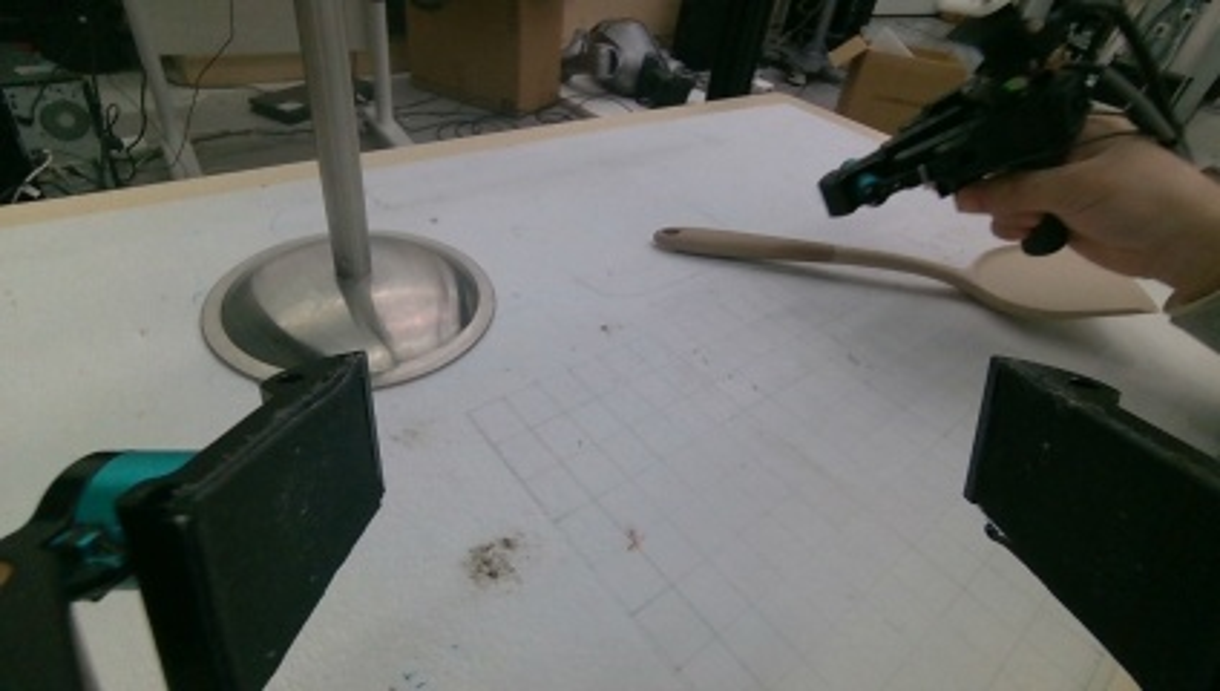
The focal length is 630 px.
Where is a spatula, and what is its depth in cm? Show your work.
Position in the image: (1057, 286)
Opposite edges: (656, 245), (1146, 294)
Span in the image = √((1146 - 656)² + (294 - 245)²) = 492 px
True span ≈ 36.8 cm
Distance from the camera = focal length × true span / span in the image = 630 × 36.8 / 492 = 47.1 cm
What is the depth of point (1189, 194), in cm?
31.9
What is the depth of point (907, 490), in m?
0.292
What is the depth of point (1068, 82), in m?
0.314
